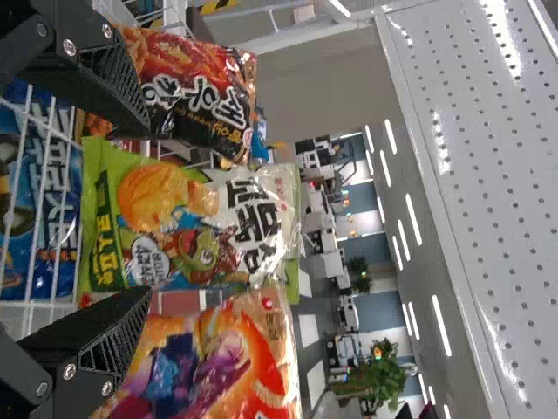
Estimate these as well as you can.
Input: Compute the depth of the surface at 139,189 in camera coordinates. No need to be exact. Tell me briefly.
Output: I'd say 0.34 metres.
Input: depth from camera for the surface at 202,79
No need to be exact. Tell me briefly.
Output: The surface at 202,79 sits about 0.42 metres away.
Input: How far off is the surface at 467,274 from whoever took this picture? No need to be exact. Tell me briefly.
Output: Approximately 0.34 metres.
